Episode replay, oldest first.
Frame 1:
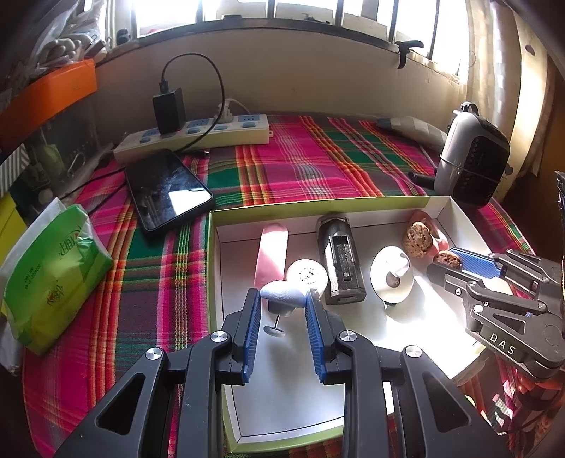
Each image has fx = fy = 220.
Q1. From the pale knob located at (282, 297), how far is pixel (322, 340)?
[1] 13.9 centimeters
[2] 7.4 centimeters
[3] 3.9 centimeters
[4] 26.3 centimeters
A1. 3

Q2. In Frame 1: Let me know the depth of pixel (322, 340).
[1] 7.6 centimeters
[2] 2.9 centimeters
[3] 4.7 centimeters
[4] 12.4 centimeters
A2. 1

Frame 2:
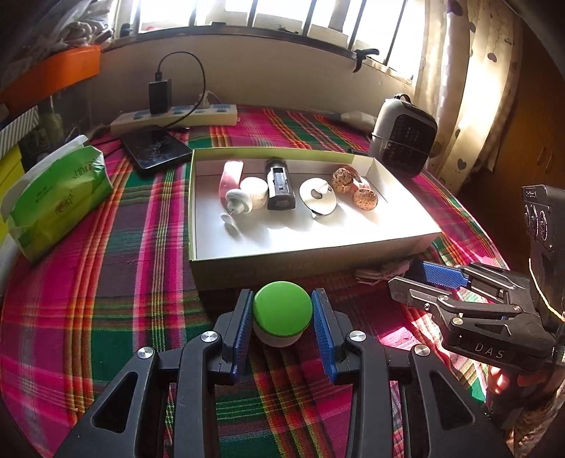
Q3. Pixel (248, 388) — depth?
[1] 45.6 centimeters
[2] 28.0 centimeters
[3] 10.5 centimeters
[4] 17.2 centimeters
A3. 3

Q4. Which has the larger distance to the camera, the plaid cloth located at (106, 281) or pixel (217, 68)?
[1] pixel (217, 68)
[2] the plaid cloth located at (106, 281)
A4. 1

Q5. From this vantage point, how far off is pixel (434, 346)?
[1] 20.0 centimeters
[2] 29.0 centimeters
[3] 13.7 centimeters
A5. 3

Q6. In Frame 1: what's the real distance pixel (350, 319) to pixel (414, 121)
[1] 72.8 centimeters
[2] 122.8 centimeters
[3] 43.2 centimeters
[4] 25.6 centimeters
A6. 3

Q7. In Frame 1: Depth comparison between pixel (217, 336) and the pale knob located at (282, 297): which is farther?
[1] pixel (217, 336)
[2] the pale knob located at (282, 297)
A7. 2

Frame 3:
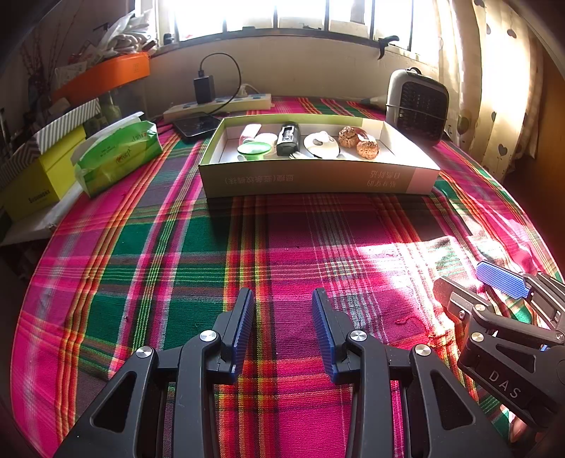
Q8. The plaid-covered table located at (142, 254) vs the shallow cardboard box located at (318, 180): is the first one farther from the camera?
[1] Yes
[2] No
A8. 2

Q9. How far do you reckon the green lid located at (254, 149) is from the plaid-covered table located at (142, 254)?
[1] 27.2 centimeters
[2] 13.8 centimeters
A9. 2

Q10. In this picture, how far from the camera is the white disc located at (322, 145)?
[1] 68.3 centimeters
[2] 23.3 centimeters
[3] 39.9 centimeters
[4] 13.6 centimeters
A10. 2

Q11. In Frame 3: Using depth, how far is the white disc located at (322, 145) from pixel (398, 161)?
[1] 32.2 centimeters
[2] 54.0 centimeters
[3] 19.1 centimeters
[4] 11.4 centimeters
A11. 4

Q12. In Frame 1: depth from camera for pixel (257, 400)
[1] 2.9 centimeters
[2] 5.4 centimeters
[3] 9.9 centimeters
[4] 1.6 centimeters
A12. 3

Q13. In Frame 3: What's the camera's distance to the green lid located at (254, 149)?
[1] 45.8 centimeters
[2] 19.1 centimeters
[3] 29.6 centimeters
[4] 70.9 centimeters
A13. 2

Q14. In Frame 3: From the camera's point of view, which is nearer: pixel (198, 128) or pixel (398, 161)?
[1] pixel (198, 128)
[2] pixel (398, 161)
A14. 2

